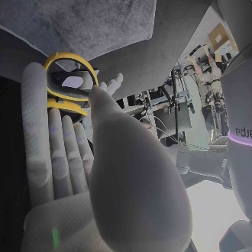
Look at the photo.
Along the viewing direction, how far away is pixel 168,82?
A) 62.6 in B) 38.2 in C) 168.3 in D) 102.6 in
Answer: A)
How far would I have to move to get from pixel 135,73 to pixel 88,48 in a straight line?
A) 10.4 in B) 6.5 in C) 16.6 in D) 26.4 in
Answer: A)
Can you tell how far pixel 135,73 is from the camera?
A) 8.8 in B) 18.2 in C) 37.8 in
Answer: B)
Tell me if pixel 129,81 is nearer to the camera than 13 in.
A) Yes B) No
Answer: B)
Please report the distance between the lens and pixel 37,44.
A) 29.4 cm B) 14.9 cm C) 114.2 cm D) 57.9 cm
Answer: B)
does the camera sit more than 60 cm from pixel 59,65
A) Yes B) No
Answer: B)
